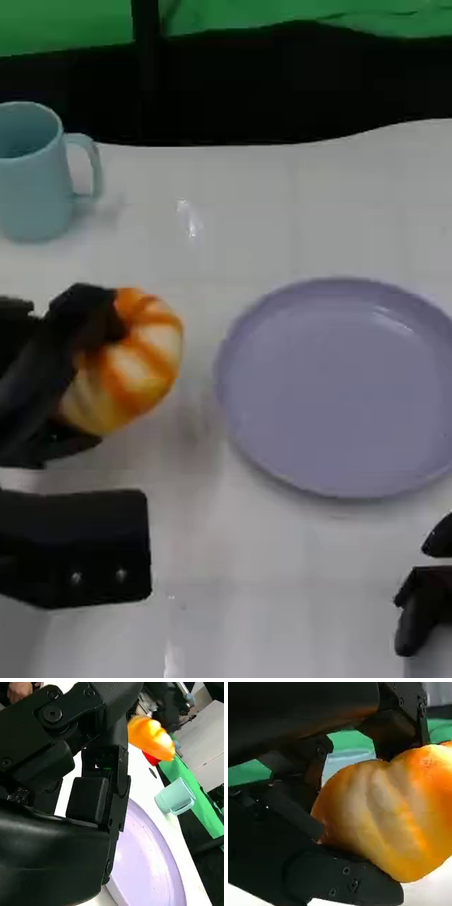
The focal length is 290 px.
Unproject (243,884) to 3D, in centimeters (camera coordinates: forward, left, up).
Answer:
(8.7, 2.7, -2.6)

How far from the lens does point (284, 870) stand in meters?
0.092

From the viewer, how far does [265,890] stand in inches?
3.54

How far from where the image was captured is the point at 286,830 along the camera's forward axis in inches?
3.59

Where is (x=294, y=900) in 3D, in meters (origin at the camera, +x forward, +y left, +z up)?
(0.094, 0.014, -0.034)

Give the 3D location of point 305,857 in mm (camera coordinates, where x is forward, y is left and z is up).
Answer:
(94, 11, -20)

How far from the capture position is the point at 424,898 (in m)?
0.234

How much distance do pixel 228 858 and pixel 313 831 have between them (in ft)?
0.084

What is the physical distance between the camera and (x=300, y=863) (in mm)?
93

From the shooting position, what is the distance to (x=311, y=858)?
9.5 cm

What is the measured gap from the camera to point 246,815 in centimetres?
8.5

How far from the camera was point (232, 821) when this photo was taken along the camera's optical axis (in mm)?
84

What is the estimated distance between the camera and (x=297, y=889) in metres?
0.094
